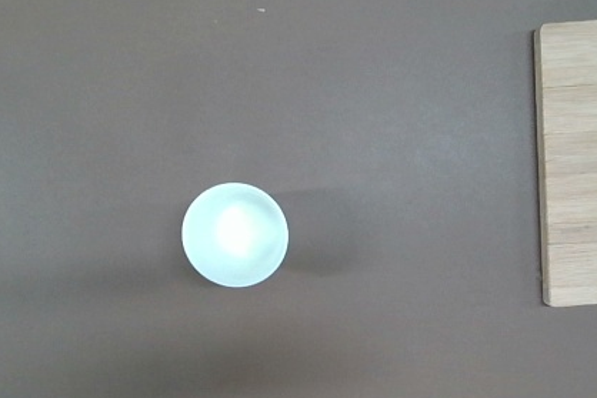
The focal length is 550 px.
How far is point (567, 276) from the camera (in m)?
0.474
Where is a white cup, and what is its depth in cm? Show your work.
Location: (233, 226)
Endpoints: (197, 197), (272, 272)
Size in the image = √((272 - 197)² + (272 - 197)²) = 106 px
Actual size ≈ 7.7 cm
Distance = focal length × actual size / size in the image = 550 × 7.7 / 106 = 40.0 cm
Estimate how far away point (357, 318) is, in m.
0.489
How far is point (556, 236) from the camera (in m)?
0.470
